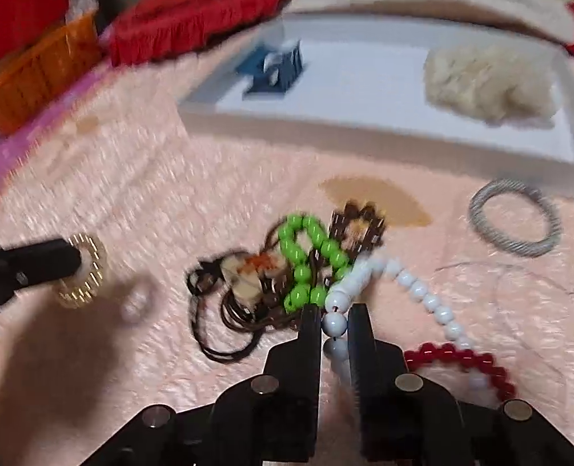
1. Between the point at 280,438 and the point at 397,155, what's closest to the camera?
point at 280,438
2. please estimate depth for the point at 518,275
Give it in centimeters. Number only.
15.8
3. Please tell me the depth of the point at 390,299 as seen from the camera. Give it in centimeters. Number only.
17.0
